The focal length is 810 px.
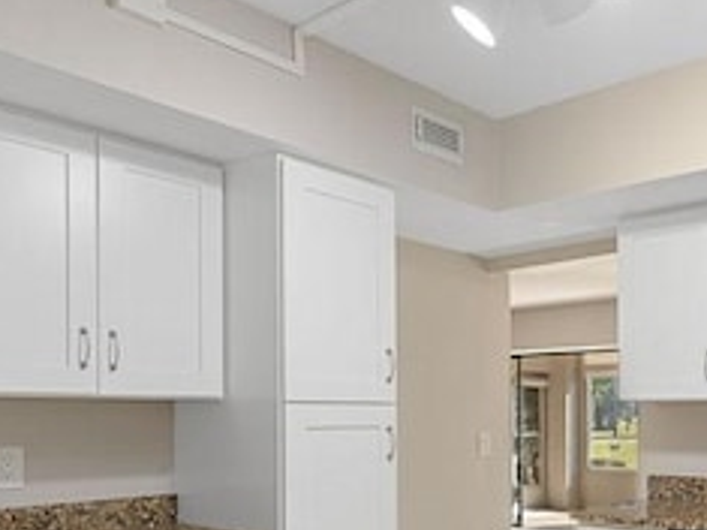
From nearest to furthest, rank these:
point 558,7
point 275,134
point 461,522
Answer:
point 558,7, point 275,134, point 461,522

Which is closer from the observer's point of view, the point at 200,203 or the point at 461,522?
the point at 200,203

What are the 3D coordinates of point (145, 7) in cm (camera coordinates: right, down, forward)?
(-50, -65, 253)

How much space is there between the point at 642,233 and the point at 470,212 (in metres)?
0.72

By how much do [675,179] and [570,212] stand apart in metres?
0.61

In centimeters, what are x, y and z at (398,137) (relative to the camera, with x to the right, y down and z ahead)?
(20, -45, 314)

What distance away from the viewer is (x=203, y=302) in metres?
2.90

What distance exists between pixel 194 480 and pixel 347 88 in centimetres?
145

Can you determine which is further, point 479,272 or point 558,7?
point 479,272

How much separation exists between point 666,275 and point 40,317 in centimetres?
218

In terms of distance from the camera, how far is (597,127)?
10.1ft

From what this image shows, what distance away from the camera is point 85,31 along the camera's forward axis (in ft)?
8.00

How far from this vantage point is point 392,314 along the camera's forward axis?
3.03 meters

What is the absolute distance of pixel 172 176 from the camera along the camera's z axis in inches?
115

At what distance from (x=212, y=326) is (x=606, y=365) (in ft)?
24.4

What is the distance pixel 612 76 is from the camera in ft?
9.85

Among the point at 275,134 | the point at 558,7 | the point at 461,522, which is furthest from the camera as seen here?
the point at 461,522

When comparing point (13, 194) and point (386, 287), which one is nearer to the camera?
point (13, 194)

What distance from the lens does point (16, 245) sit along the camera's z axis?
2.56 m

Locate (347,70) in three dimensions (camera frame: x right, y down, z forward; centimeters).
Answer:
(2, -64, 303)

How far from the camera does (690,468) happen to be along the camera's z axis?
3242mm

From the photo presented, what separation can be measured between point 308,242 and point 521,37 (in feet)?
3.22

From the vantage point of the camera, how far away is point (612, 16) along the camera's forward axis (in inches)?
102
